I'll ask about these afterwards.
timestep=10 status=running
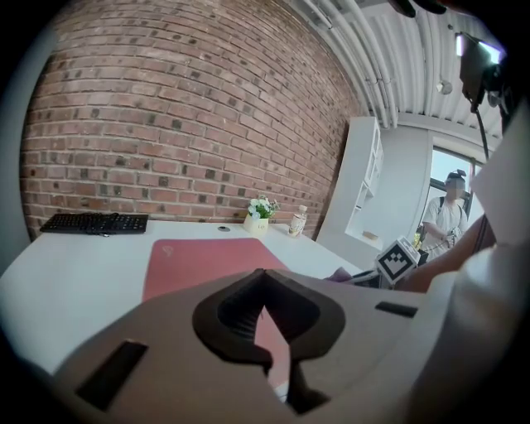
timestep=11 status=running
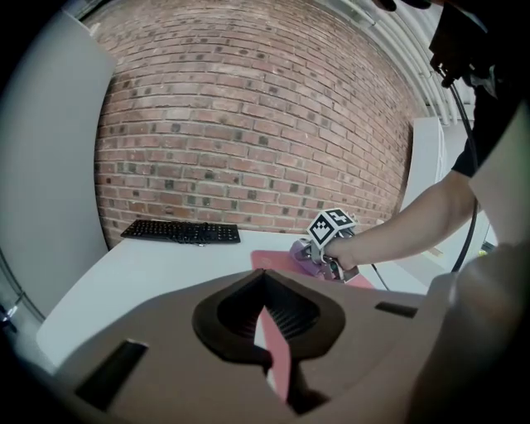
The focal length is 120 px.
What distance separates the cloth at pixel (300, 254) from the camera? Close to 0.34 meters.
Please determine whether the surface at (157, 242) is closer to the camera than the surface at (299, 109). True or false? true
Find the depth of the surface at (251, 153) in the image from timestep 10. About 0.62 meters.
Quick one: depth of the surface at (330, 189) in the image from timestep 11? I'd say 0.63 meters.
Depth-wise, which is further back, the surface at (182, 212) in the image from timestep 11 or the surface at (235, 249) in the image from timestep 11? The surface at (182, 212) in the image from timestep 11 is the farther one.
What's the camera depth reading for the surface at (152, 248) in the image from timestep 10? 0.29 meters.
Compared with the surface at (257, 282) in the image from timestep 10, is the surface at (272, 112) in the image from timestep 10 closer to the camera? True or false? false
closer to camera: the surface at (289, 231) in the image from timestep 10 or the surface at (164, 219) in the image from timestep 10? That's the surface at (164, 219) in the image from timestep 10.
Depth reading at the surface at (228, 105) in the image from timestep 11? Around 0.40 meters.
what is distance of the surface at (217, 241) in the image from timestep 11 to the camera Estimated at 0.42 meters.
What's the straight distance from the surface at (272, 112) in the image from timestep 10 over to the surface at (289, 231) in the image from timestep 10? Around 0.68 meters.
